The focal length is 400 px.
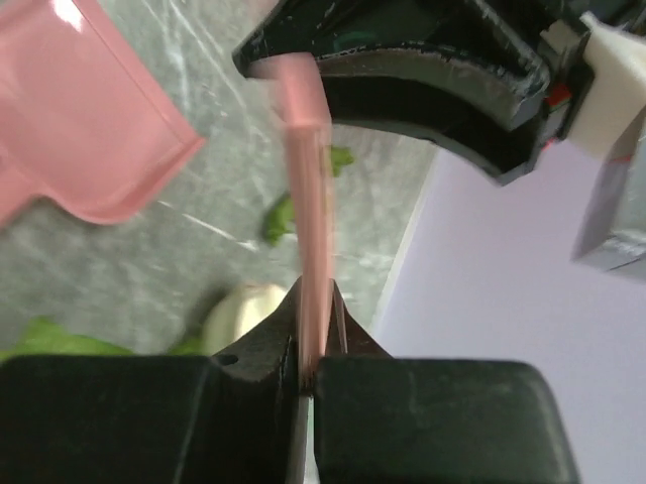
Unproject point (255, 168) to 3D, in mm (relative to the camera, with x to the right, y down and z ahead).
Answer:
(-78, -74, 412)

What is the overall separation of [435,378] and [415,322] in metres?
0.632

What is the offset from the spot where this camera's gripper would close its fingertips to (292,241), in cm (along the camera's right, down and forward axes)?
(-4.0, -1.6, 32.2)

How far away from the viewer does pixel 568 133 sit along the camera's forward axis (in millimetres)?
146

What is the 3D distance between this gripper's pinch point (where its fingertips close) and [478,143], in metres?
0.091

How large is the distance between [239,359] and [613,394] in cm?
54.8

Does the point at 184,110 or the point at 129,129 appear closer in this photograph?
the point at 129,129

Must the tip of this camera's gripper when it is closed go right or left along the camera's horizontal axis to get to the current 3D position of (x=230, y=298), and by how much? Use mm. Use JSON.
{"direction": "left", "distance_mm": 87}

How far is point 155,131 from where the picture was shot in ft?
1.073

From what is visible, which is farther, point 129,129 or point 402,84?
point 129,129

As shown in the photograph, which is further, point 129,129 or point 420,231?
point 420,231

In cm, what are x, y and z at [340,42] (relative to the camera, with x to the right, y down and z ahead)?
(0.4, -7.3, 14.6)

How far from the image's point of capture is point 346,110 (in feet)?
0.607

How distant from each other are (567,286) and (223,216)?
460 mm

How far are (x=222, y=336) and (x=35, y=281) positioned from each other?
0.487 feet

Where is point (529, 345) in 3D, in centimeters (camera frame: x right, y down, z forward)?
(26.9, 14.3, 53.4)

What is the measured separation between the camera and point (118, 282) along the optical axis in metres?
0.326

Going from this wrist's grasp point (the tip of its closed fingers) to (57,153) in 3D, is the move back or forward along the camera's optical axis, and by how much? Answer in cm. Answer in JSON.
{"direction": "forward", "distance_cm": 12.8}

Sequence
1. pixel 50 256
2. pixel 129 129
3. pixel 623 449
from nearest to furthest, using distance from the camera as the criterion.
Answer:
pixel 50 256 → pixel 129 129 → pixel 623 449

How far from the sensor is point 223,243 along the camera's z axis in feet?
1.307

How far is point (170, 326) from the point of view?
1.212 ft

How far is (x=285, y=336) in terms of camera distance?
0.090m

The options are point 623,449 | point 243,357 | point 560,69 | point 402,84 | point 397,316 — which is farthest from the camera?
point 397,316

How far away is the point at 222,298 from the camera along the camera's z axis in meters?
0.409

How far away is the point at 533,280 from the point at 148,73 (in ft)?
1.760

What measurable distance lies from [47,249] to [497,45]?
0.311 meters

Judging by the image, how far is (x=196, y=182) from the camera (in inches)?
14.32
